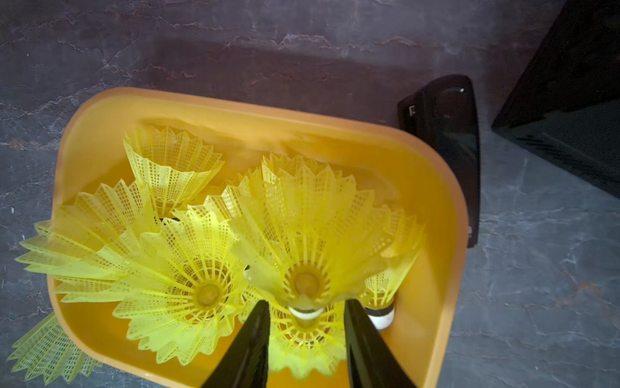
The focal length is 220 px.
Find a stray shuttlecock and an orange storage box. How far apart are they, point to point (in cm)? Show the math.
Stray shuttlecock: pixel (186, 283), depth: about 12.9 cm
Orange storage box: pixel (89, 143), depth: about 14.2 cm
Difference in the image plane: about 10.7 cm
Depth difference = 14.2 - 12.9 = 1.3 cm
Distance = sqrt(difference in the image plane^2 + depth difference^2) = sqrt(10.7^2 + 1.3^2) = 10.8 cm
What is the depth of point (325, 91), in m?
0.178
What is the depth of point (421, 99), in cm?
13.0
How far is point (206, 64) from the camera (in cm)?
19.1
